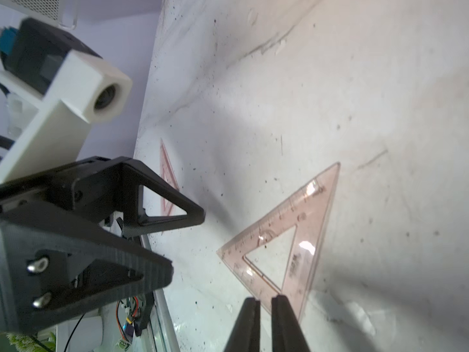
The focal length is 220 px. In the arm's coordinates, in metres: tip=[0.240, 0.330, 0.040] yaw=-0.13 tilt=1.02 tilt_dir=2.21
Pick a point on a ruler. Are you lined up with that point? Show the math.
Ruler: at (302, 211)
Where the gripper would land, going straight down: (303, 296)
Offset right in the picture ≈ 0.003 m
Offset up in the picture ≈ 0.041 m
Picture right, in the arm's axes = (cos(yaw), sin(yaw)) = (cos(-0.13), sin(-0.13)) = (0.992, -0.130)
Picture up, in the arm's axes = (-sin(yaw), cos(yaw)) = (0.130, 0.992)
Move = offset right × picture right + offset up × picture up = 0.003 × (0.992, -0.130) + 0.041 × (0.130, 0.992) = (0.008, 0.040) m
Target = tip + move = (0.240, 0.330) + (0.008, 0.040) = (0.248, 0.370) m
Distance to move = √(0.008² + 0.040²) = 0.041 m
Lined up (within 0.02 m)? 0.041 ≥ 0.02, so no
